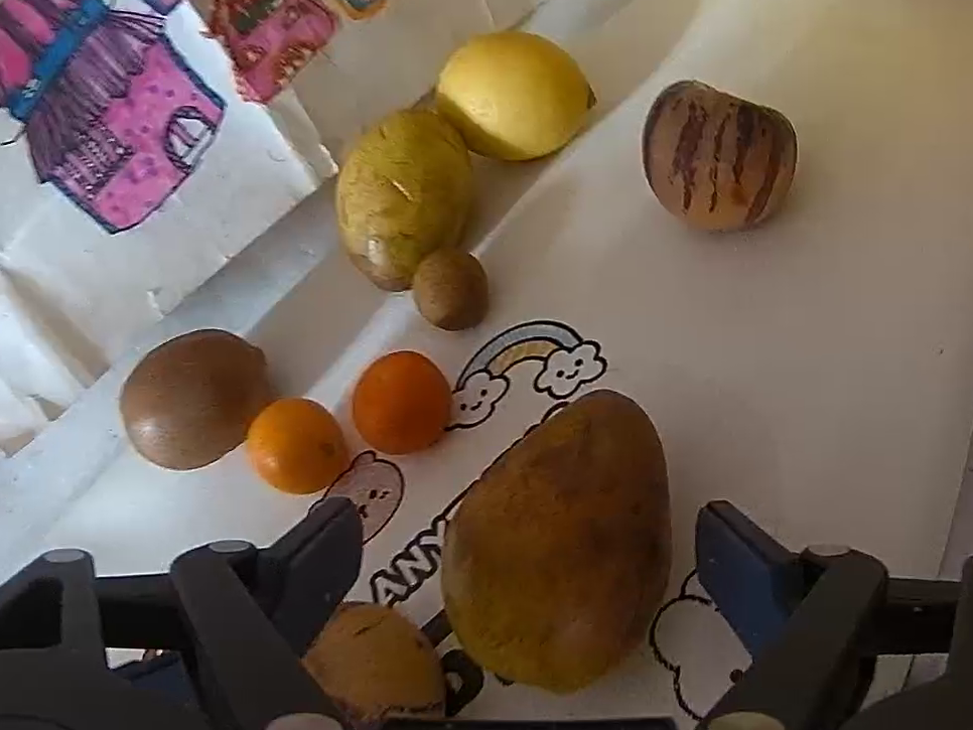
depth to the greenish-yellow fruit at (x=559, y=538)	0.15 meters.
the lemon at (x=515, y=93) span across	0.05 meters.
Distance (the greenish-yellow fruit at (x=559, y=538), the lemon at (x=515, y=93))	0.19 meters.
